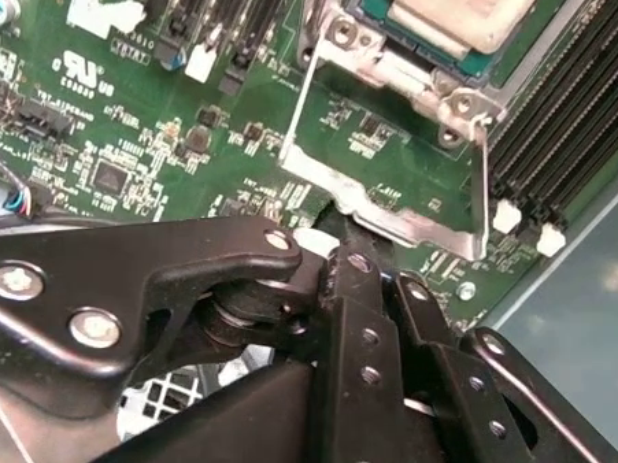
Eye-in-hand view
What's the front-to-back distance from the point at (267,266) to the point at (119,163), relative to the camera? 9.4 centimetres
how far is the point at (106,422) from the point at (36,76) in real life 15.3 centimetres
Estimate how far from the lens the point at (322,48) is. 17.2 centimetres
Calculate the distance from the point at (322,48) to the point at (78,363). 13.4 centimetres
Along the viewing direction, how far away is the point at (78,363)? 6.4 centimetres
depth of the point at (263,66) 18.1 centimetres
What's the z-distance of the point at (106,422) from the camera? 6.8 centimetres
